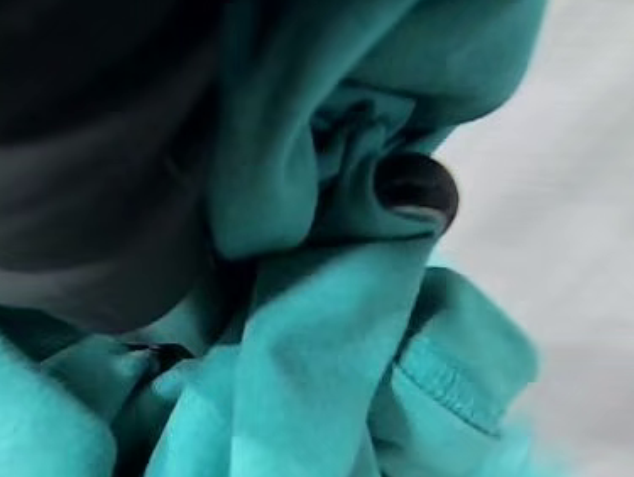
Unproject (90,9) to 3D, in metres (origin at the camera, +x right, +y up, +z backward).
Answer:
(-0.022, 0.022, -0.049)

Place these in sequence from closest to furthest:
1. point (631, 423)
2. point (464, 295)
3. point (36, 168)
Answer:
point (36, 168), point (464, 295), point (631, 423)

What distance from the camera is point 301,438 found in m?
0.072

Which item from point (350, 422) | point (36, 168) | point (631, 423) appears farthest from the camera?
point (631, 423)

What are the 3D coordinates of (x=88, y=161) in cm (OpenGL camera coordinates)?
(-2.6, 0.9, -5.6)

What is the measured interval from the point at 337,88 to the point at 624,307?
698 millimetres

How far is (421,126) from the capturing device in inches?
3.60

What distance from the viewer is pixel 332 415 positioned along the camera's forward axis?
0.074 metres

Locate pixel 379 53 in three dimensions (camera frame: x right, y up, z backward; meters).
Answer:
(0.008, 0.026, -0.081)

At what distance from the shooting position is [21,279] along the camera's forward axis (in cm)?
6.6

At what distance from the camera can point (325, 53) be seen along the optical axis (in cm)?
6.6

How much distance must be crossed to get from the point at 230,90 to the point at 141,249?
24 mm

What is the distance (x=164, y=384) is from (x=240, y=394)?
0.017m

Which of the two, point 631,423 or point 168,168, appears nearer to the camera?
point 168,168

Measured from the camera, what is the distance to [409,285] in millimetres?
82

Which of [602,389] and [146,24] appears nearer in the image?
[146,24]

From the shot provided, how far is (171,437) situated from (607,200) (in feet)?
2.552

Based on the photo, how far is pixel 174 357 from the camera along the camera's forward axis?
0.088 m

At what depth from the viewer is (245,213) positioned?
2.93 inches

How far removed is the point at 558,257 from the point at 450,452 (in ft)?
2.288

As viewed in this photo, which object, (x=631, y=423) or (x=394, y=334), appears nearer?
(x=394, y=334)

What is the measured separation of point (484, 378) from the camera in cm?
10.2

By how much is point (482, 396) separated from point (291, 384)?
0.148 feet
